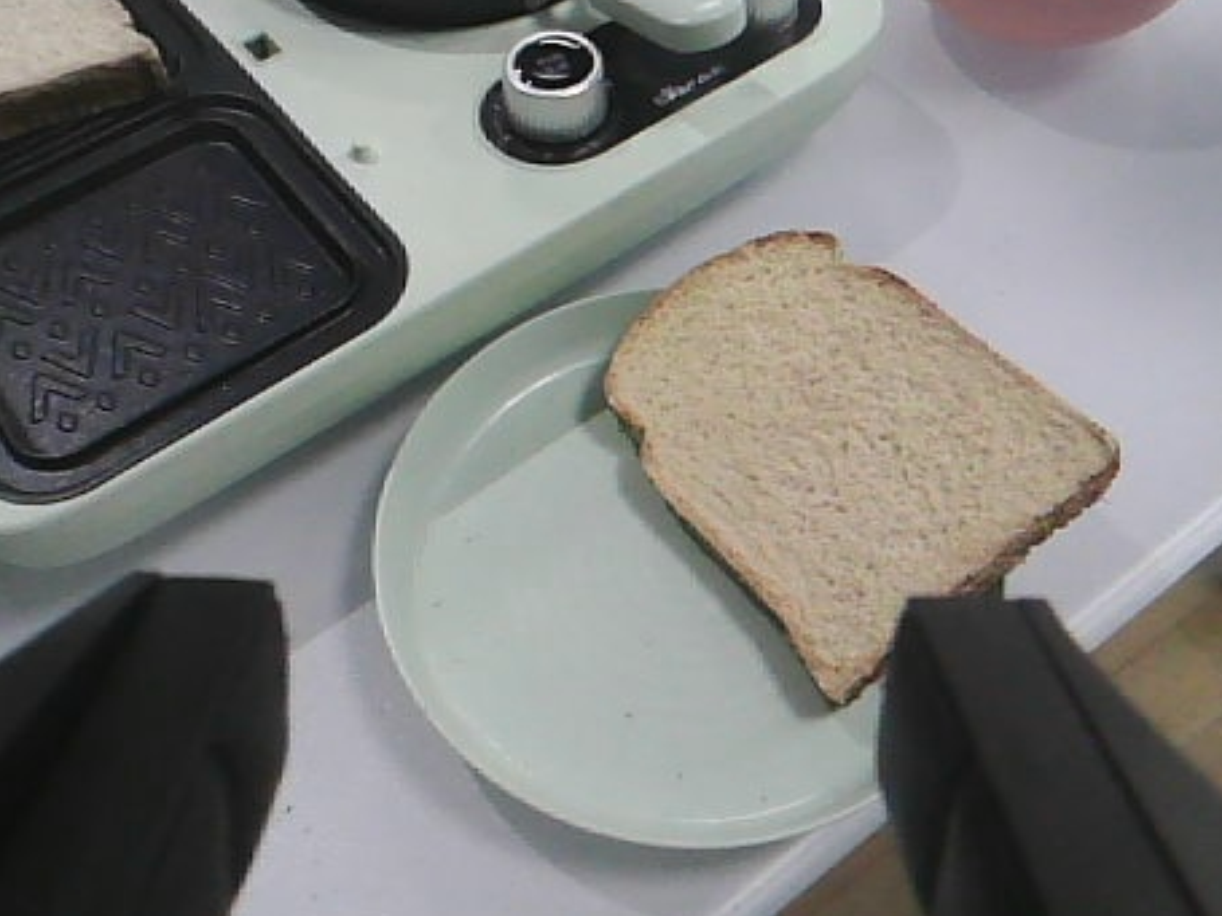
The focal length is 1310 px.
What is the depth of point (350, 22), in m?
0.467
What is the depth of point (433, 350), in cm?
41.1
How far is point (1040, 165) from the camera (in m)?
0.501
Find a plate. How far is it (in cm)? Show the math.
Pixel: (576, 646)
Edge pixels: (461, 368), (731, 845)
Apparent size = √((731 − 461)² + (845 − 368)²) = 548 px
True size ≈ 16.7 cm
Distance = focal length × true size ÷ apparent size = 1310 × 16.7 ÷ 548 = 39.9 cm
